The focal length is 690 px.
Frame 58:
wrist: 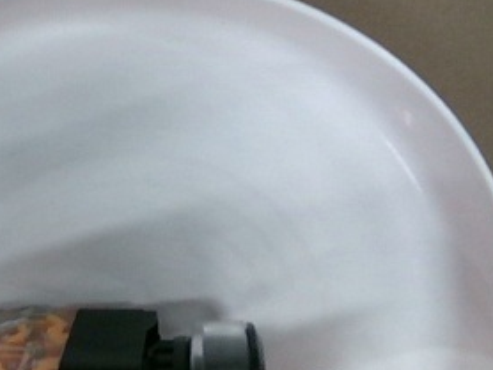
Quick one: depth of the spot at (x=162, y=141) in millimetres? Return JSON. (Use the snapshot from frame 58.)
{"answer_mm": 157}
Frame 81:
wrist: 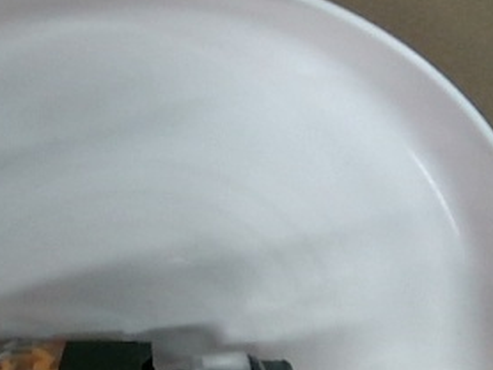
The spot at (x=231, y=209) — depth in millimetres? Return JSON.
{"answer_mm": 150}
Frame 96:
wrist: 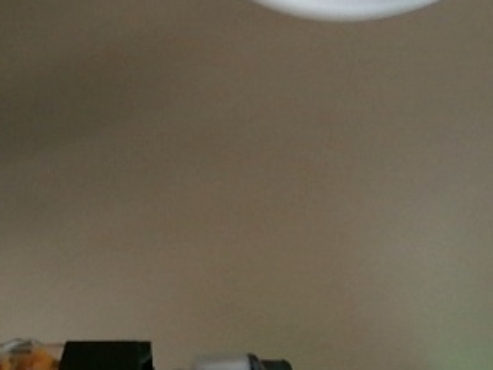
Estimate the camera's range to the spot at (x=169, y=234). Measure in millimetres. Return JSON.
{"answer_mm": 411}
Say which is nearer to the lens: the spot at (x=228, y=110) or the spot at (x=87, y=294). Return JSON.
{"answer": "spot at (x=228, y=110)"}
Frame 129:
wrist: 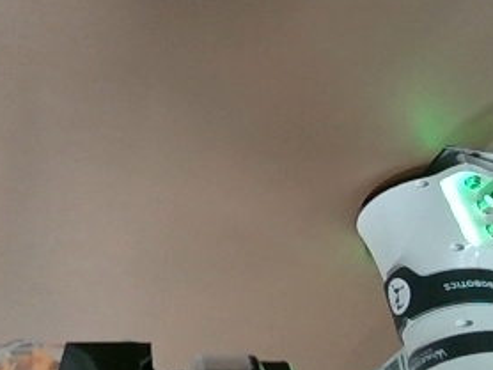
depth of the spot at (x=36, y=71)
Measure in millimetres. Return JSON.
{"answer_mm": 592}
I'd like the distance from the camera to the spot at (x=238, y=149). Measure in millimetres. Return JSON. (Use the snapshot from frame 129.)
{"answer_mm": 712}
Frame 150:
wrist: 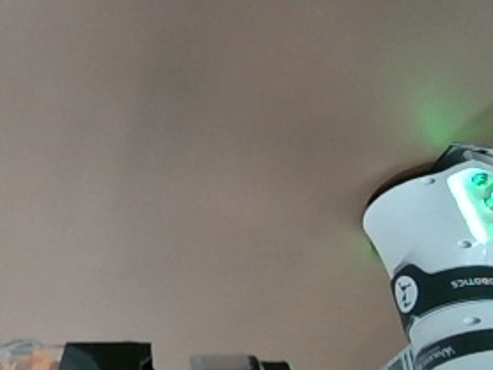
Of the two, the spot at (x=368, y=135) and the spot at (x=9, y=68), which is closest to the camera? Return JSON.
{"answer": "spot at (x=9, y=68)"}
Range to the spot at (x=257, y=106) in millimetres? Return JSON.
{"answer_mm": 662}
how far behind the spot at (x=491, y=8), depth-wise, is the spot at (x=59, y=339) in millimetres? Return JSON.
{"answer_mm": 423}
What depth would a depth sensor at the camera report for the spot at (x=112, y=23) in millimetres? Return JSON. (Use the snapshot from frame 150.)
{"answer_mm": 560}
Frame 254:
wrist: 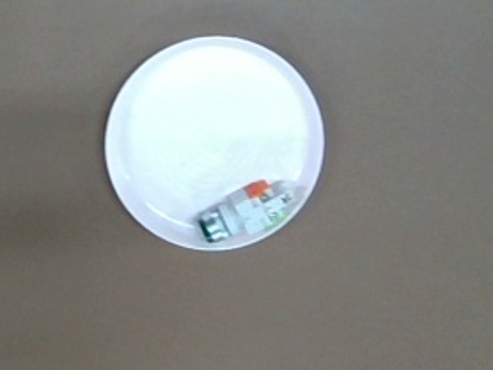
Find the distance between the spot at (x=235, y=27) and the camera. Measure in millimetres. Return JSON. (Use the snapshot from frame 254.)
{"answer_mm": 579}
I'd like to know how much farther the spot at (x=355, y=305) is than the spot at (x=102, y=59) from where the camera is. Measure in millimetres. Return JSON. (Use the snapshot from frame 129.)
{"answer_mm": 431}
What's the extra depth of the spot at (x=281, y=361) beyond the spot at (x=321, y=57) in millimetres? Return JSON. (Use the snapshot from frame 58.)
{"answer_mm": 31}
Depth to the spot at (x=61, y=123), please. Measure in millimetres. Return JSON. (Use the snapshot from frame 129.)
{"answer_mm": 649}
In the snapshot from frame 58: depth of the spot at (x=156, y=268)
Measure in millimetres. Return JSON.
{"answer_mm": 167}
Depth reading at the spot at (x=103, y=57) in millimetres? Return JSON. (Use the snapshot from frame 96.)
{"answer_mm": 330}
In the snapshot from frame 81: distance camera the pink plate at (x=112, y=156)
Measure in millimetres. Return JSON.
{"answer_mm": 139}
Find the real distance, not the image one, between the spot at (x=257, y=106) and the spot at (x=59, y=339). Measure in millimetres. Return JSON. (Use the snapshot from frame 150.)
{"answer_mm": 556}
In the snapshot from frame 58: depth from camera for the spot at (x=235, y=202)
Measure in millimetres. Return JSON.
{"answer_mm": 166}
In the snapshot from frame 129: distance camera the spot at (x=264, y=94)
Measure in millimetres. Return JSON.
{"answer_mm": 651}
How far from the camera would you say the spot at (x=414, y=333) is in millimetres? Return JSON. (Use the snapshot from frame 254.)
{"answer_mm": 671}
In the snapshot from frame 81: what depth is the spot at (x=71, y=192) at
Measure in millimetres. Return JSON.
{"answer_mm": 140}
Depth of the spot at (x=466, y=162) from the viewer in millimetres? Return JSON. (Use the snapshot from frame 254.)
{"answer_mm": 638}
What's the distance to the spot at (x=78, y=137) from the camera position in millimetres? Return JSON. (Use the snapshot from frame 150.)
{"answer_mm": 666}
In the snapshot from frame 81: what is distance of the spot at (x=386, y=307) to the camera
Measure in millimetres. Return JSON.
{"answer_mm": 166}
